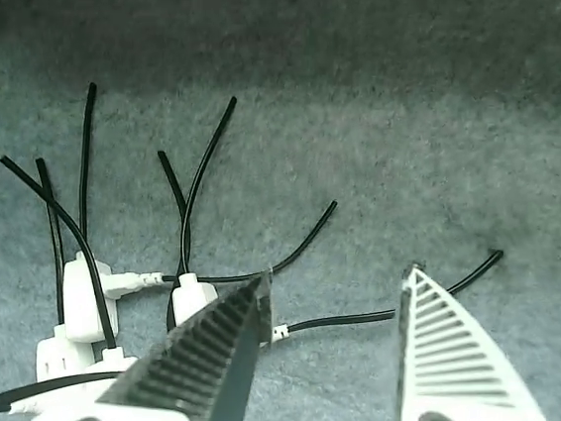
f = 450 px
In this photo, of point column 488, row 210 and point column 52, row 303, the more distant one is point column 52, row 303.
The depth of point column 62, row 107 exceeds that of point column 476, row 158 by 7.2 cm.
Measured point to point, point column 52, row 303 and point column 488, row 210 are 28.4 cm apart.
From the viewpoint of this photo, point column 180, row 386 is 8.6 cm away.
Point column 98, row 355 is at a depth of 27.9 cm.
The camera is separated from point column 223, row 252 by 28.6 cm.
